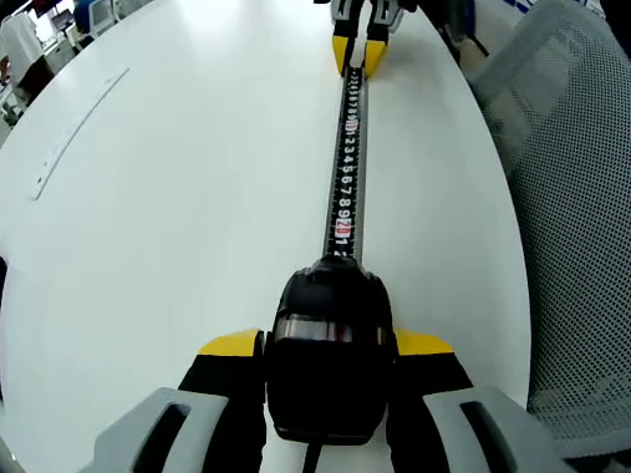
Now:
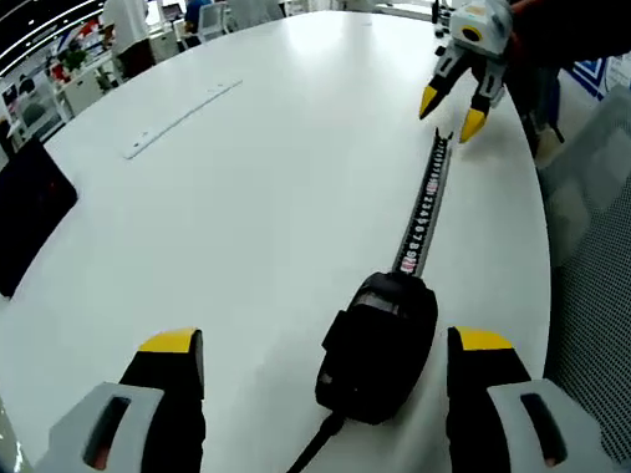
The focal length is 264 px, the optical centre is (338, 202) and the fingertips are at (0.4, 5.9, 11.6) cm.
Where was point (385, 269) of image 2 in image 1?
[310, 258]
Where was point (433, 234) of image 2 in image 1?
[366, 181]
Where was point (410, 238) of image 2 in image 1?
[338, 193]
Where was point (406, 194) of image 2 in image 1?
[325, 143]
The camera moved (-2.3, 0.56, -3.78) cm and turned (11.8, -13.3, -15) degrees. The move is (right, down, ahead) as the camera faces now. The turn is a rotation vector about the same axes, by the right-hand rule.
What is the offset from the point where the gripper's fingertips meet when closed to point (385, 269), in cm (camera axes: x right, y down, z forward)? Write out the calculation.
Match in image 1: (310, 258)
Lens distortion: too large to triangulate
Depth by eye ≈ 21.5 cm
Right of the camera ≈ 3.9 cm
Down from the camera ≈ 5.6 cm
Offset = (right, down, depth) − fingertips = (3.9, 5.6, 21.5) − (0.4, 5.9, 11.6) = (3.5, -0.3, 9.9) cm
Would the fingertips close on that exact spot? no
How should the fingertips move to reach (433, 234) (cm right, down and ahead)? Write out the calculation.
Match in image 1: (366, 181)
Lens distortion: too large to triangulate
Depth by eye ≈ 23.8 cm
Right of the camera ≈ 9.0 cm
Down from the camera ≈ 3.1 cm
Offset = (right, down, depth) − fingertips = (9.0, 3.1, 23.8) − (0.4, 5.9, 11.6) = (8.6, -2.8, 12.2) cm
Would the fingertips close on that exact spot? no
